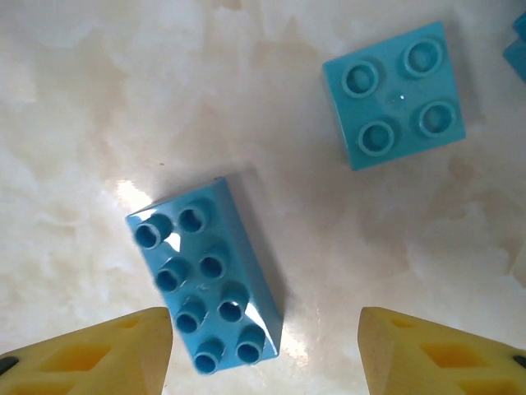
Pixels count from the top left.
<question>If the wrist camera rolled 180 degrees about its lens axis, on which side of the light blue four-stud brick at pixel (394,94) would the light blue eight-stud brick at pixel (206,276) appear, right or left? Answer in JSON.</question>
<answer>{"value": "right"}</answer>
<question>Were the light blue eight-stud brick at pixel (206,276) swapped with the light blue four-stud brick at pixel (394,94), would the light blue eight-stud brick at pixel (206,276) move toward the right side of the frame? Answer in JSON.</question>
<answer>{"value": "yes"}</answer>
